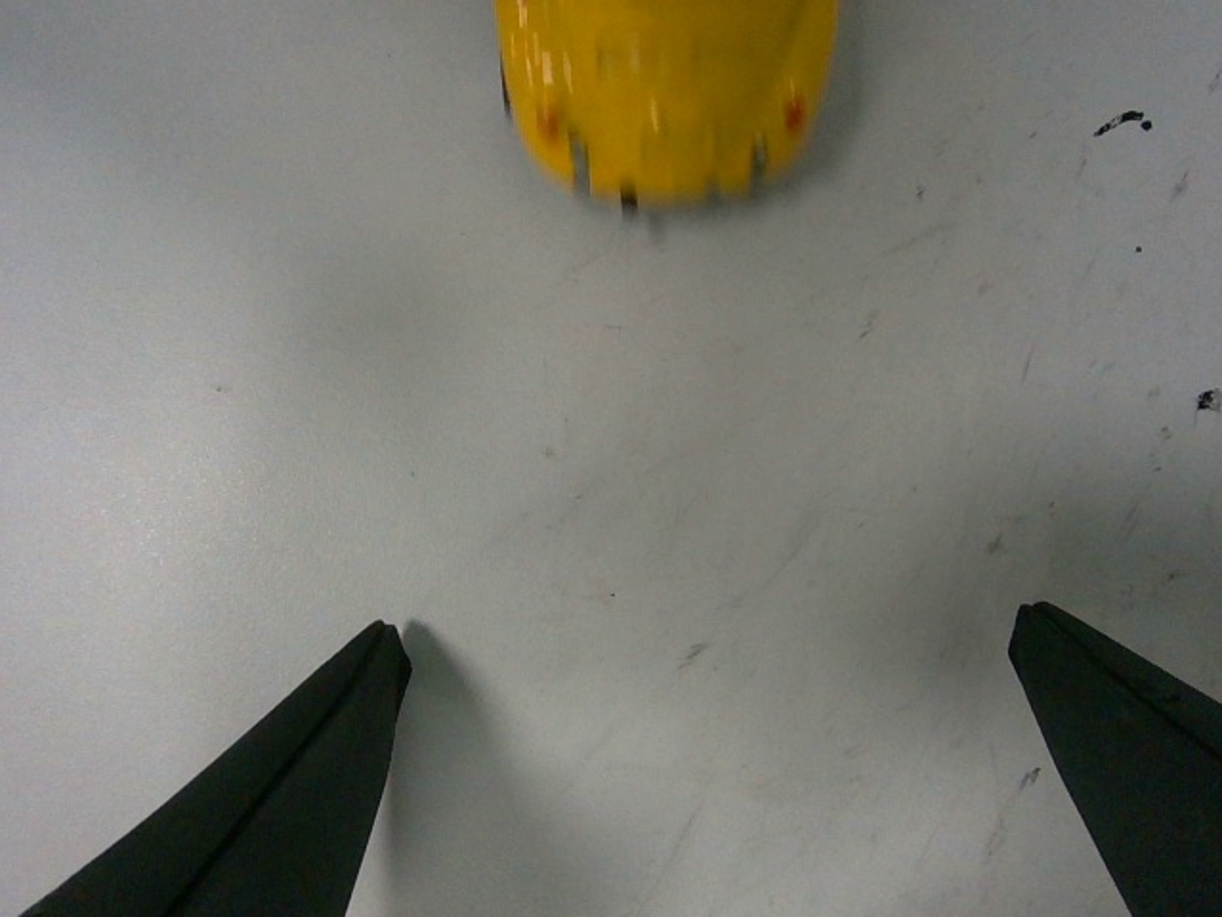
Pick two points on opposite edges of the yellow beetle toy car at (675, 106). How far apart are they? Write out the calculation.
True size ≈ 4.3 cm
Opposite edges: (505, 106), (820, 106)
Apparent size = 820 - 505 = 315 px
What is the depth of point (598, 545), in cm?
10.7
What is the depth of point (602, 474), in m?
0.11
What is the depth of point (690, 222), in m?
0.11
